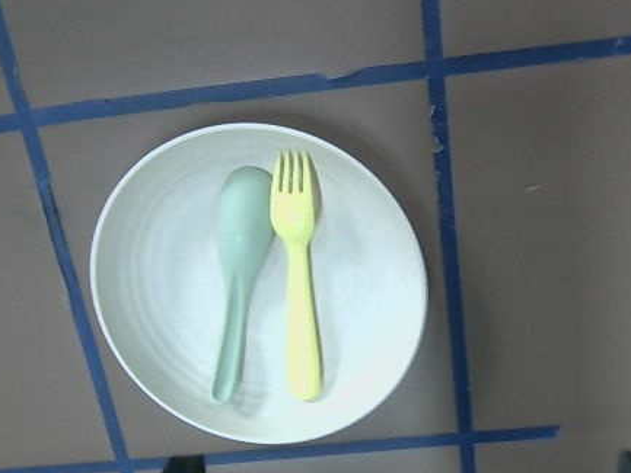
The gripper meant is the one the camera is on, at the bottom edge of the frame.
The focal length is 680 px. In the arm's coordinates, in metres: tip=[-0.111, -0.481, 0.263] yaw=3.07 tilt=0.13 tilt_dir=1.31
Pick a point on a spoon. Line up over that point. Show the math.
Spoon: pixel (244, 227)
Spot straight below the gripper: (400, 222)
Offset right in the image ≈ -0.091 m
Offset up in the image ≈ -0.001 m
Image right, in the arm's axes = (cos(yaw), sin(yaw)) = (cos(3.07), sin(3.07)) = (-0.997, 0.072)
Image up, in the arm's axes = (-sin(yaw), cos(yaw)) = (-0.072, -0.997)
Move = offset right × image right + offset up × image up = -0.091 × (-0.997, 0.072) + (-0.001) × (-0.072, -0.997) = (0.091, -0.006) m
New position = tip + move = (-0.111, -0.481) + (0.091, -0.006) = (-0.020, -0.487) m
Distance to move = √(0.091² + (-0.006)²) = 0.091 m
Lined up already (within 0.02 m)? 0.091 ≥ 0.02, so no
